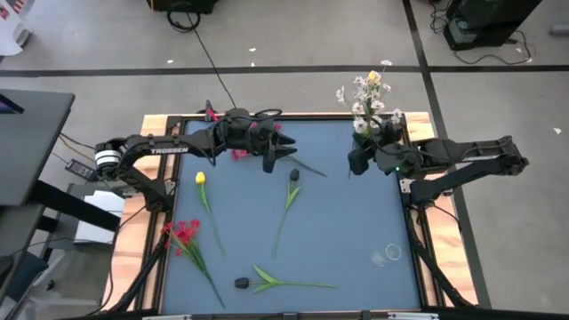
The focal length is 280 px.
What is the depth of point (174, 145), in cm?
71.6
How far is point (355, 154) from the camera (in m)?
0.722
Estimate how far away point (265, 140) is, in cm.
79.7
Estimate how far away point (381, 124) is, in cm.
71.3
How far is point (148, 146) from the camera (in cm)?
68.5
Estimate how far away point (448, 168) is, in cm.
63.3
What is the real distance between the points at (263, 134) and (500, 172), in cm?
62.9
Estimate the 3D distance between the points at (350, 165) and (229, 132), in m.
0.326
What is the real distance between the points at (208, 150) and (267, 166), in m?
0.163
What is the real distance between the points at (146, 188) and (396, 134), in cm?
74.1
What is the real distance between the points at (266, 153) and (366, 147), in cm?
26.9
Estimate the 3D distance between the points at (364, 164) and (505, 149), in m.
0.321
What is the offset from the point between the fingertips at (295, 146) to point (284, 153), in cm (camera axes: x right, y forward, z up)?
-3.2, -2.5, -2.2
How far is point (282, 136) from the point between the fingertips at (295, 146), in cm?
4.9
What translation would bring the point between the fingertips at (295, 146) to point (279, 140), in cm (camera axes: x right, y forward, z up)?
-4.8, 0.9, 1.7
